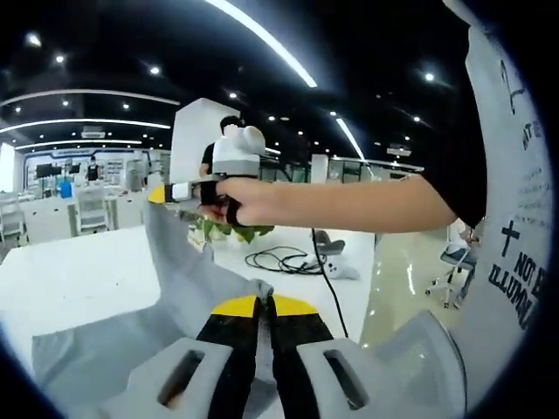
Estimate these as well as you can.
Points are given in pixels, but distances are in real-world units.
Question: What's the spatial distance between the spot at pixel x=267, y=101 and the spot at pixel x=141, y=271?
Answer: 13 feet

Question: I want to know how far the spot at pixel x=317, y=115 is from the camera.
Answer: 13 feet

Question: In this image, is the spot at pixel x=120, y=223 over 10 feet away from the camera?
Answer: nope

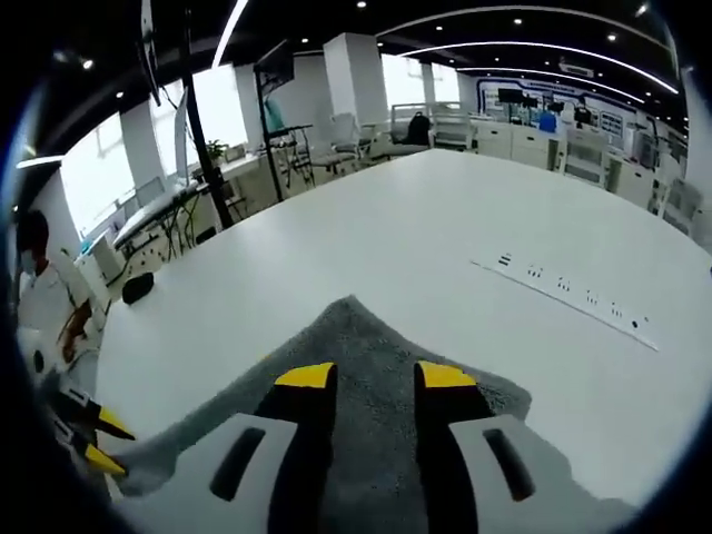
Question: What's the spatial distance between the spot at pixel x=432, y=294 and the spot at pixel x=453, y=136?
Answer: 9 feet

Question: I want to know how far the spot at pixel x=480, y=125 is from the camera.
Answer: 7 feet

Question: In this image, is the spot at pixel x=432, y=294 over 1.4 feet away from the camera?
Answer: nope

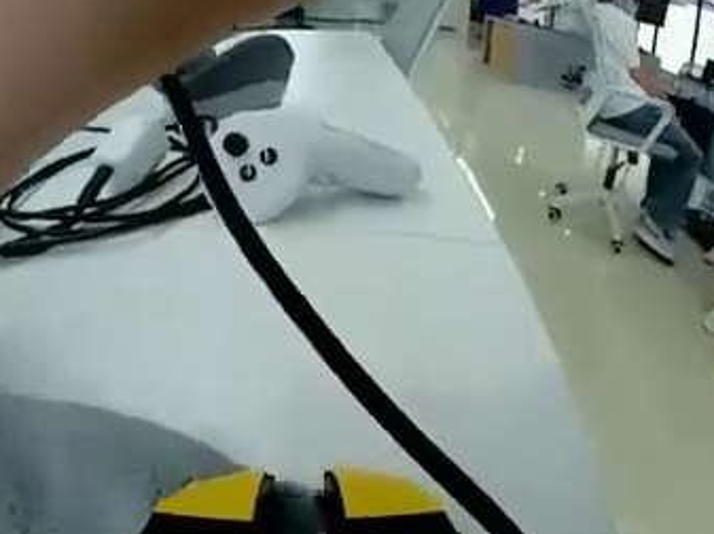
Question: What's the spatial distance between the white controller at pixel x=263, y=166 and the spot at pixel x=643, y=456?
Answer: 4 feet

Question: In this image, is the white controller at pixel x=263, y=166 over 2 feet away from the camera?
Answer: nope

